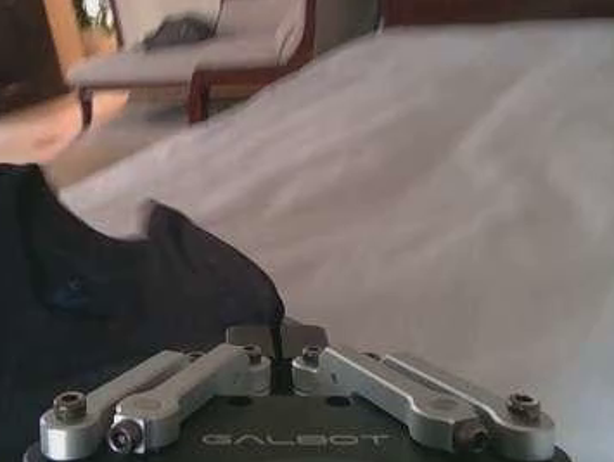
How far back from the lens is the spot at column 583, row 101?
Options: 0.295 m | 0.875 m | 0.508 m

0.875 m

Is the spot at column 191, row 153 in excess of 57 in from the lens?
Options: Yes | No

No

